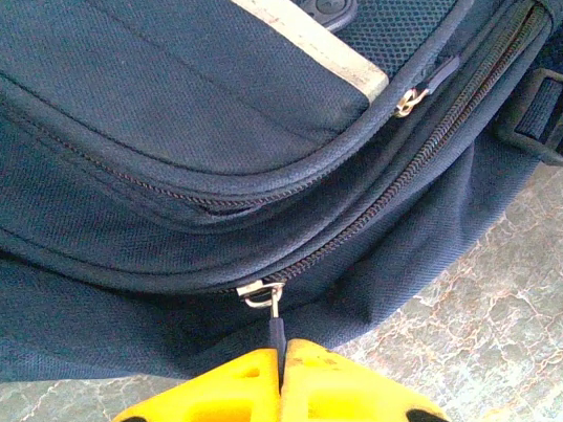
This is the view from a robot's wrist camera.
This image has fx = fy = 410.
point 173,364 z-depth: 13 cm
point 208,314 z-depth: 14 cm
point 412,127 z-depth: 13 cm
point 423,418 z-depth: 6 cm
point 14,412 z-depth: 15 cm
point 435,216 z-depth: 14 cm
